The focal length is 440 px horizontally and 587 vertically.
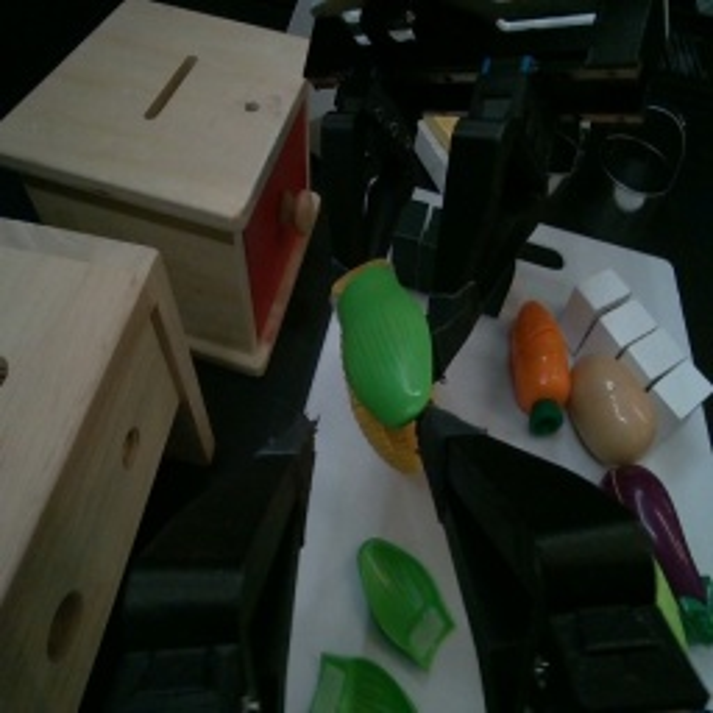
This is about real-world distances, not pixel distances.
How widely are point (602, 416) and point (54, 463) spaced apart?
30.1 centimetres

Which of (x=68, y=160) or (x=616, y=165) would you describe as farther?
(x=616, y=165)

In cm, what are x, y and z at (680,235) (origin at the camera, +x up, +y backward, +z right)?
(9.8, -45.5, 34.0)

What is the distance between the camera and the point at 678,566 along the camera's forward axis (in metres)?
0.239

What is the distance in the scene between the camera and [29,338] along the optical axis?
0.156 metres

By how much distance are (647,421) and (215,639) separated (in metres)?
0.301

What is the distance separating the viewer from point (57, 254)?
0.568 feet

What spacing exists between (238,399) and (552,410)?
21.5 cm

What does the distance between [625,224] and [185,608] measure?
517 mm

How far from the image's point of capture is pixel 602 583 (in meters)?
0.071

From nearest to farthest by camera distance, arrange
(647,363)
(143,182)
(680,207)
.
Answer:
(143,182) < (647,363) < (680,207)

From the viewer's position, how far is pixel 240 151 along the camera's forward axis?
0.817 ft

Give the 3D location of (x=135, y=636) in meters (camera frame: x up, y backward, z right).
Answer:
(-0.033, -0.069, -0.035)

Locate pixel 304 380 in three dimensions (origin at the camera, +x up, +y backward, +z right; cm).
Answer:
(-1.2, -31.8, -3.8)

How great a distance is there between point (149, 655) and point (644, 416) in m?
0.308

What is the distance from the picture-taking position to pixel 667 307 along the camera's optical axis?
40.0cm

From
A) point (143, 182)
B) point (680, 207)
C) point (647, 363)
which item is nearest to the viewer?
point (143, 182)

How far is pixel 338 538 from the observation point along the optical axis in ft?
0.875

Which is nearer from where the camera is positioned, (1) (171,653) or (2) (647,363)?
(1) (171,653)

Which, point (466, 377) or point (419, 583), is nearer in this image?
point (419, 583)

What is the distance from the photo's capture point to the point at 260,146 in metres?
0.253

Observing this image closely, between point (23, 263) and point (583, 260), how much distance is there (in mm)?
434

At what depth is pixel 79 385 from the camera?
15.0 centimetres
